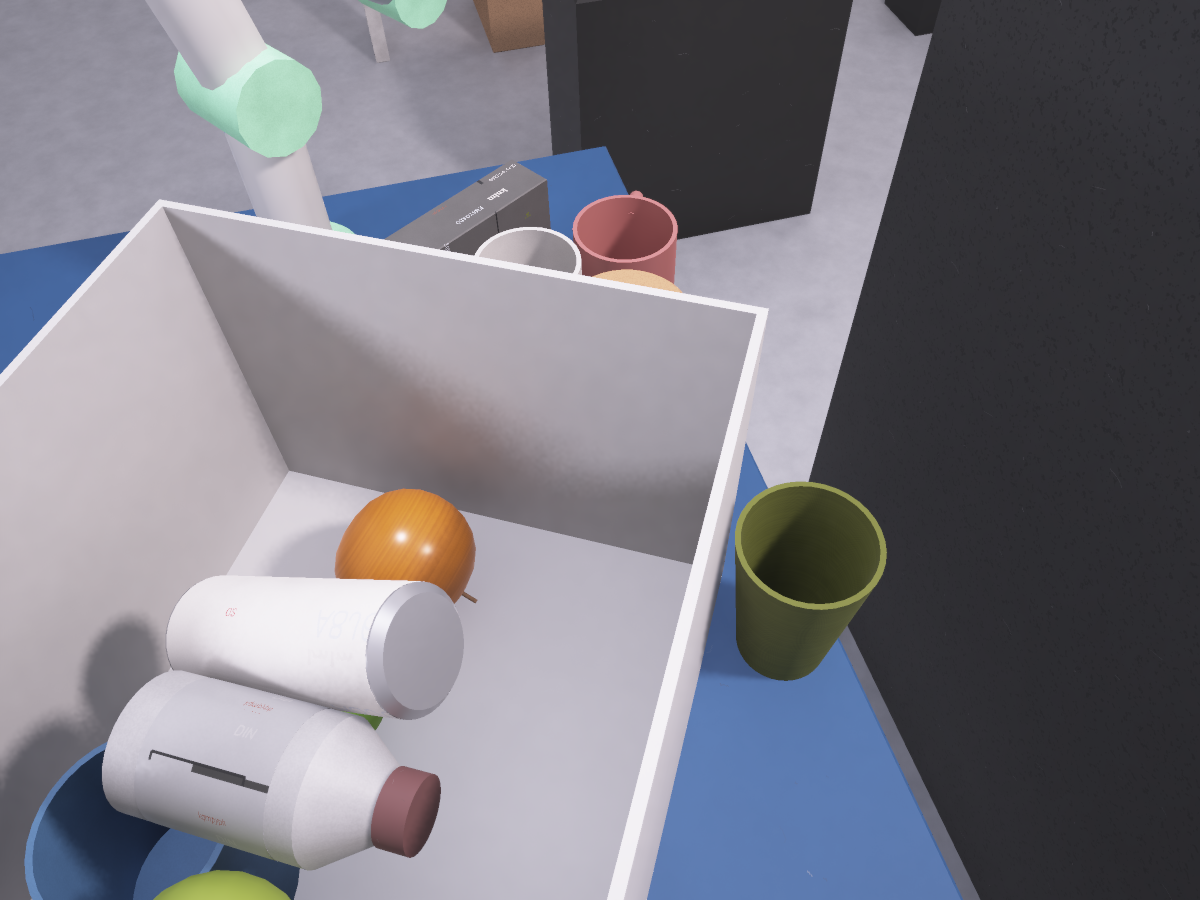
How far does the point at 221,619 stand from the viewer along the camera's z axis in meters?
0.39

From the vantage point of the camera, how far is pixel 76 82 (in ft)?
7.78

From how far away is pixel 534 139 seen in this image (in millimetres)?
2184

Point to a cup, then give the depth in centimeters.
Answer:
(805, 565), 52.4 centimeters

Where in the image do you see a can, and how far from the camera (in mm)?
[323,640], 353 mm

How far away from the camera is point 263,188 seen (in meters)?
0.64

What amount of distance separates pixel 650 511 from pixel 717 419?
9.9 cm

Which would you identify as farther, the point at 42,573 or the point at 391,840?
the point at 42,573

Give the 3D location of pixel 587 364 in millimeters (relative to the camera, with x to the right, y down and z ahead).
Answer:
(-6, -42, 452)

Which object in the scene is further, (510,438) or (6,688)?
(510,438)

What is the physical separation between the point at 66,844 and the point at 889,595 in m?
1.03

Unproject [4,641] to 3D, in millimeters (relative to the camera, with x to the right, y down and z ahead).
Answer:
(-264, 85, 409)

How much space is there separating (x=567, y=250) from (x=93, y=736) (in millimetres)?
389

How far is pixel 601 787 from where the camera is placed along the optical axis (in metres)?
0.49

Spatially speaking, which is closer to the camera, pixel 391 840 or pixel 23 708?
pixel 391 840

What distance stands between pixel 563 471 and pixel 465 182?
39.0 cm

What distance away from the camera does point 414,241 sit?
627 mm

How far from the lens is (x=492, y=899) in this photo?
45.7 cm

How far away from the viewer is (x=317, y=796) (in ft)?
1.08
